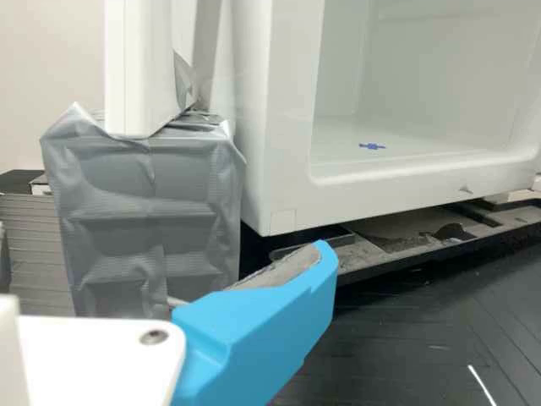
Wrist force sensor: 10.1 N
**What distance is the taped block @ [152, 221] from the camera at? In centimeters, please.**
The depth is 18.6 centimeters.

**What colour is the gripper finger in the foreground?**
It's bright blue, with a grey pad along its upper edge.

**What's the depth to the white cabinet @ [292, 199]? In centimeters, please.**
The camera is 23.2 centimeters from the white cabinet @ [292, 199].

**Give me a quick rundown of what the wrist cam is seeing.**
The camera is looking at an open, box-like white unit with a small item lying on its floor. To the left is a block wrapped in tape, with a white panel above it. A gripper finger reaches in from the bottom of the view, over a dark, ridged surface.

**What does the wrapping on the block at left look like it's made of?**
It looks like duct tape.

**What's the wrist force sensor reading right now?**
It's reading 10.1 N.

